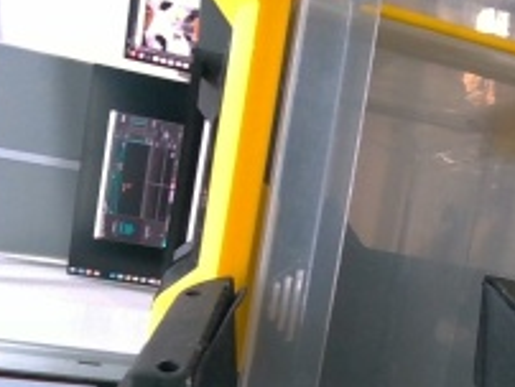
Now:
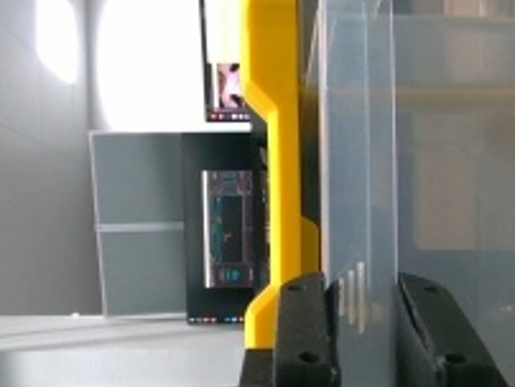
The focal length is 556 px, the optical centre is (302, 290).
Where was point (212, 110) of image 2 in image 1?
[133, 47]
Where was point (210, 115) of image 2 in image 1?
[129, 52]
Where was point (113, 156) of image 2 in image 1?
[9, 71]
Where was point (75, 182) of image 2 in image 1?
out of view
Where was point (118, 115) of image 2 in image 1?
[23, 29]
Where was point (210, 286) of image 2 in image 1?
[99, 236]
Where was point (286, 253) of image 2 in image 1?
[233, 231]
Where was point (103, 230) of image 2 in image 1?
out of view
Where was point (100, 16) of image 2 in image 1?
out of view
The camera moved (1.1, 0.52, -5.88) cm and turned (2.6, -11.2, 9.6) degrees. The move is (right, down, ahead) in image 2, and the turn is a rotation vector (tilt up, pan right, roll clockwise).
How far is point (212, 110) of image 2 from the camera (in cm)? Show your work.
Same point in image 1: (133, 47)
Lens distortion: small
Without the rotation = (133, 47) rotated by (-2.6, 11.2, -9.6) degrees = (215, 107)
Parallax in x = 215 − 212 = 3 px, too small to triangulate
Depth ≈ 180.2 cm
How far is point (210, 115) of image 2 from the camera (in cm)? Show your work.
Same point in image 1: (129, 52)
Lens distortion: small
Without the rotation = (129, 52) rotated by (-2.6, 11.2, -9.6) degrees = (212, 112)
Parallax in y = 112 − 115 = -3 px, too small to triangulate
Depth ≈ 180.3 cm
